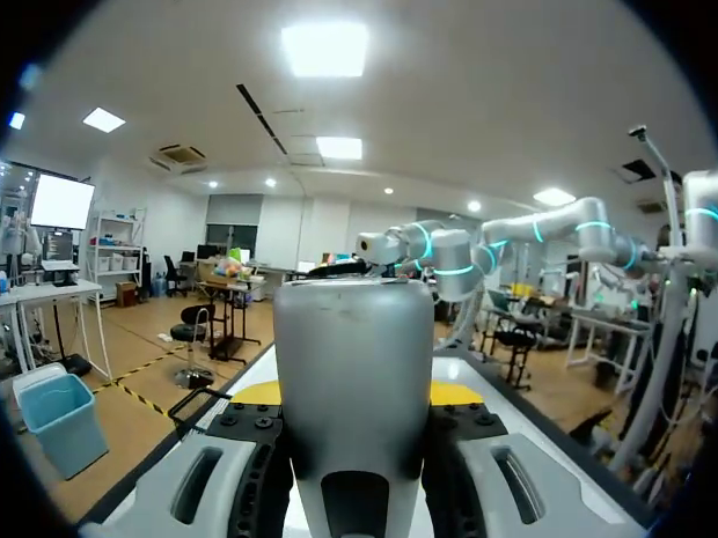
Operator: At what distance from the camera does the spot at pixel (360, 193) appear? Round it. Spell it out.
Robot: Four hundred eighty-seven centimetres
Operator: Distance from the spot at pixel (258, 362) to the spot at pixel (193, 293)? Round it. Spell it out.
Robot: Five hundred forty-eight centimetres
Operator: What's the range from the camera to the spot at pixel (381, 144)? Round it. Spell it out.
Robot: Two hundred ninety-one centimetres
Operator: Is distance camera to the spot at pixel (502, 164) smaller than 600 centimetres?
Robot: Yes
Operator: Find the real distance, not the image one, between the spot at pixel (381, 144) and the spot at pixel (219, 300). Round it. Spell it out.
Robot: Three hundred eighty-two centimetres
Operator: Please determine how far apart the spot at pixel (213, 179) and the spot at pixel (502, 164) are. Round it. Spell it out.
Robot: Five hundred eleven centimetres
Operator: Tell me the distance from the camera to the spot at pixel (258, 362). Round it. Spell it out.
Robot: Fifty-five centimetres
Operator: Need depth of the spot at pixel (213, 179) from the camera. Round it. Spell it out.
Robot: Four hundred eleven centimetres
